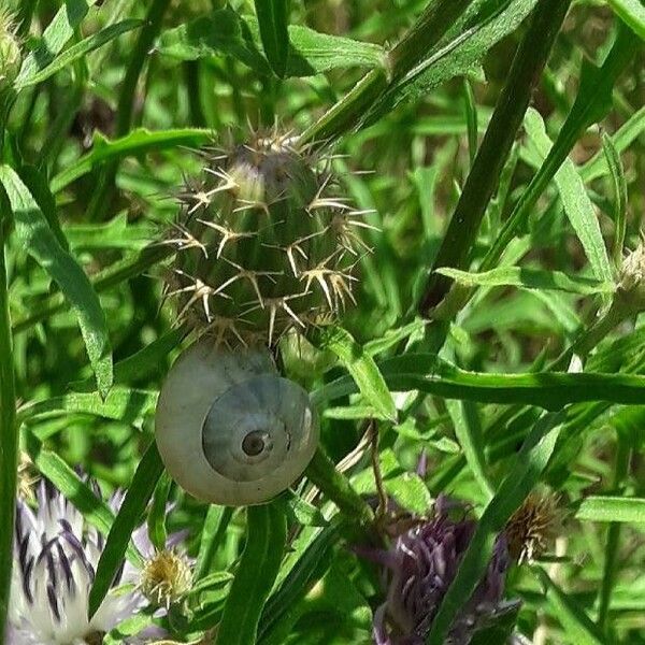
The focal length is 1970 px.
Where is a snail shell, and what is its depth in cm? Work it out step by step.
Pixel: (232, 426)
Edges: (174, 363), (290, 484)
Span in the image = sqrt((290 - 174)^2 + (484 - 363)^2) = 168 px
Physical span: about 1.5 cm
Distance from the camera = focal length * physical span / span in the image = 1970 * 1.5 / 168 = 17.6 cm
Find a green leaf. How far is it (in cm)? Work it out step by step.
Pixel: (249, 43)
Edges: (161, 34), (383, 56)
Span in the image = sqrt((383 - 161)^2 + (56 - 34)^2) = 223 px
Physical span: about 2.2 cm
Distance from the camera = focal length * physical span / span in the image = 1970 * 2.2 / 223 = 19.4 cm
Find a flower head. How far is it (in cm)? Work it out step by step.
Pixel: (67, 574)
Edges: (43, 479), (82, 643)
Span in the image = sqrt((82 - 43)^2 + (643 - 479)^2) = 169 px
Physical span: about 1.8 cm
Distance from the camera = focal length * physical span / span in the image = 1970 * 1.8 / 169 = 21.0 cm
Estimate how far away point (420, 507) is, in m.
0.206
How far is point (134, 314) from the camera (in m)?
0.276
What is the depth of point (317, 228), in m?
0.171
